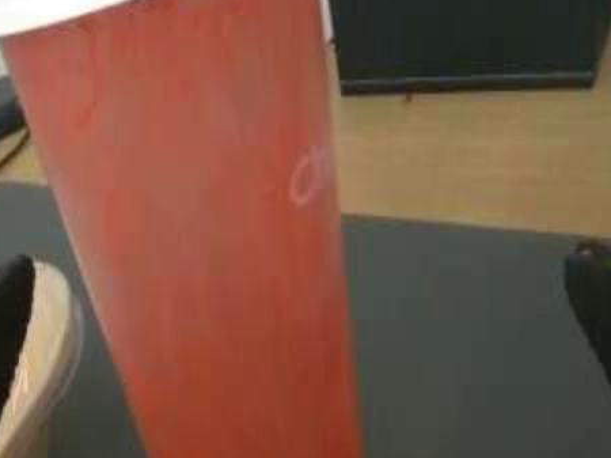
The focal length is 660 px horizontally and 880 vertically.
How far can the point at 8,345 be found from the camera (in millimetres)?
110

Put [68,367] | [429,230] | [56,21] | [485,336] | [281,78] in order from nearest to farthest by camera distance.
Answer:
[56,21]
[281,78]
[68,367]
[485,336]
[429,230]

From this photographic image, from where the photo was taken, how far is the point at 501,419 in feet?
0.900

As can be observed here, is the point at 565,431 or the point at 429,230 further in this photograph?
the point at 429,230

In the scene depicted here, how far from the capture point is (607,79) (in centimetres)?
48.1

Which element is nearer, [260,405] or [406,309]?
[260,405]

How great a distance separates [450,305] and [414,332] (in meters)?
0.023

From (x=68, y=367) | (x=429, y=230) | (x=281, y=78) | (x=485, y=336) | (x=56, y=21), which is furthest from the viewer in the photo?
(x=429, y=230)

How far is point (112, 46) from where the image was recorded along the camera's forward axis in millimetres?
121

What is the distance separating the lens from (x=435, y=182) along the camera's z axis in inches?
16.80

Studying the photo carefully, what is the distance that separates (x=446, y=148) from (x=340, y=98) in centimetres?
14.1

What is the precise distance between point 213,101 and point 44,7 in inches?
1.36

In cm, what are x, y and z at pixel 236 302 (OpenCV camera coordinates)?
(-1.6, 1.2, 14.7)

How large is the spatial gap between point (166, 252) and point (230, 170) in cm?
1.9

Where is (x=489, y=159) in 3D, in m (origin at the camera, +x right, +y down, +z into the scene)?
(0.116, -0.033, 0.432)

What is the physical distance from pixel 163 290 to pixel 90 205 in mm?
21

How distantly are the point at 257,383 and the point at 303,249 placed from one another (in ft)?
0.087

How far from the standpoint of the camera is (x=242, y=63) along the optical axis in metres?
0.131

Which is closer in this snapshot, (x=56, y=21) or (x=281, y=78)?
(x=56, y=21)

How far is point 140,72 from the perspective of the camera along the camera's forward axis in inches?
4.84

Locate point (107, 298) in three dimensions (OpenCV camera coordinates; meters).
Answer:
(-0.047, 0.012, 0.152)

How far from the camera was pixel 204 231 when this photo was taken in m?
0.139

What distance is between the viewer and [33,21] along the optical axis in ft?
0.384
